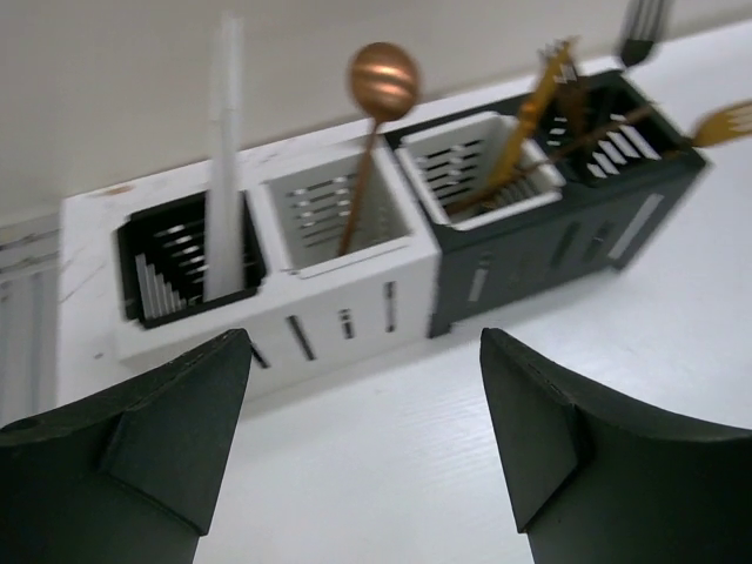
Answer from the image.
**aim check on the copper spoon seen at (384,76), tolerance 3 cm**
Yes

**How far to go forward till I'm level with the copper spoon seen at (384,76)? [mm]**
Around 201 mm

